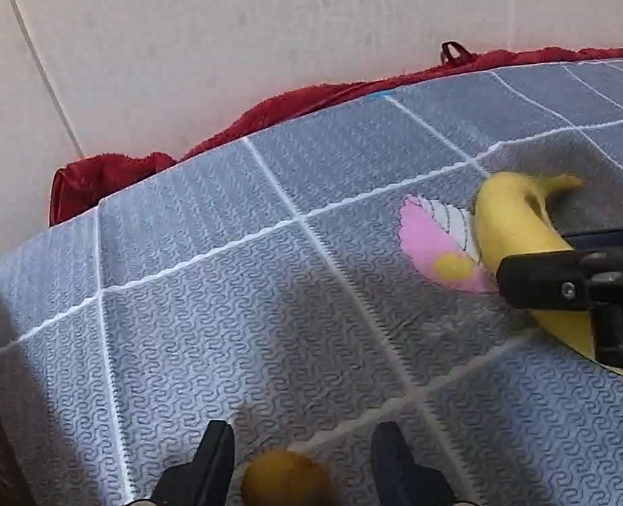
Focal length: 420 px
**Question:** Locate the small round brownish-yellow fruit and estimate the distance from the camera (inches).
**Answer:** (285, 490), 4 inches

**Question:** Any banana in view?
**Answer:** yes

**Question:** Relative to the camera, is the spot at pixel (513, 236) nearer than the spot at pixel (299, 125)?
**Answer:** yes

